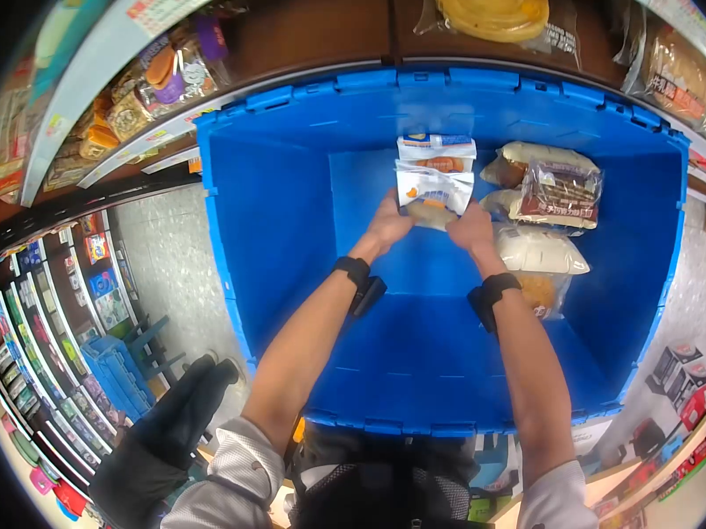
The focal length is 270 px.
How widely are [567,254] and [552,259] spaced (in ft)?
0.10

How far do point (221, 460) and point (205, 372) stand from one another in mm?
1850

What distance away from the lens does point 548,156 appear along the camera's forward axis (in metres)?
0.32

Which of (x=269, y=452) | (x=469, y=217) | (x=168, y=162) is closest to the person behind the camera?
(x=269, y=452)

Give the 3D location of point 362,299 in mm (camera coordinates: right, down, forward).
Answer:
(13, 50, 388)

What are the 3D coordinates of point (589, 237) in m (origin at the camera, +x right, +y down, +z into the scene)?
(0.413, -0.050, 0.340)

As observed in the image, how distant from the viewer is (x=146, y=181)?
848mm

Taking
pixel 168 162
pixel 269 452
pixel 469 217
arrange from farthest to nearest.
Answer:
pixel 168 162
pixel 469 217
pixel 269 452

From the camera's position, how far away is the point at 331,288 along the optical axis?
333 millimetres

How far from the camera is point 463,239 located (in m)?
0.37

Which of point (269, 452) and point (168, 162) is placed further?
point (168, 162)

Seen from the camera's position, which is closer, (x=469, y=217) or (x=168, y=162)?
(x=469, y=217)

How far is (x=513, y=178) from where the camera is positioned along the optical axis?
387mm

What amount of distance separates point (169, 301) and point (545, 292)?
2.11 m

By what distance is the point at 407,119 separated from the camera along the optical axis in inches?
14.48

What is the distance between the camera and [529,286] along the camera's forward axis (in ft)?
1.41

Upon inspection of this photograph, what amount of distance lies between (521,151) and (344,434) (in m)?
0.58

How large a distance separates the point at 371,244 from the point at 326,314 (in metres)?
0.12

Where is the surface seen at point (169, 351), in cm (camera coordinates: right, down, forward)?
(-162.4, 74.7, 188.9)

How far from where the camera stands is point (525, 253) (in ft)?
1.27

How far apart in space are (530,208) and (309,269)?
0.41m

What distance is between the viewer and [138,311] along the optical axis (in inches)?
69.34

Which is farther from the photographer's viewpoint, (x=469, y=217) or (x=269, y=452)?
(x=469, y=217)
